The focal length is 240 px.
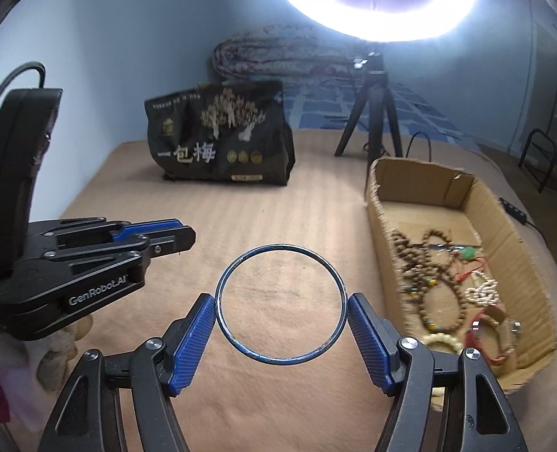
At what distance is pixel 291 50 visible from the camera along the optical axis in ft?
2.629

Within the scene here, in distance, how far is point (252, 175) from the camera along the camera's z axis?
12.95 inches

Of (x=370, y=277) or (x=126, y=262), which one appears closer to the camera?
(x=126, y=262)

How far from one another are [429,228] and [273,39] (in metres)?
0.976

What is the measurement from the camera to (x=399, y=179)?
0.265m

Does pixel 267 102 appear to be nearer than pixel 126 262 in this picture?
No

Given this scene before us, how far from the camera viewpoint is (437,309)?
17.3cm

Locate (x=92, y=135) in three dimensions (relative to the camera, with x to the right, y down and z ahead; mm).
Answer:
(-464, -232, 418)

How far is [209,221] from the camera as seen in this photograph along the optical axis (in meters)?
0.292

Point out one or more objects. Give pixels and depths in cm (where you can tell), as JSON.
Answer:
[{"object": "thin blue bangle", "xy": [281, 247]}, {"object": "open cardboard box", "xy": [420, 184], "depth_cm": 26.4}]

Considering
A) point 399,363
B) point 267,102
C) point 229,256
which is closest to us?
point 399,363

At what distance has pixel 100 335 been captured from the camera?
0.586 feet

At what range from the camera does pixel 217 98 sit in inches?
10.83

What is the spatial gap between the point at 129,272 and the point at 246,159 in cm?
24.9

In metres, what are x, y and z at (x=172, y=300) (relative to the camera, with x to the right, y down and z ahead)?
(-0.107, 0.075, 0.212)

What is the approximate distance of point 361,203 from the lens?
29.8 centimetres

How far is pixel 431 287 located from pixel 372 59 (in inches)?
11.00

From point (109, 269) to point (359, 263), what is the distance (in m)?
0.215
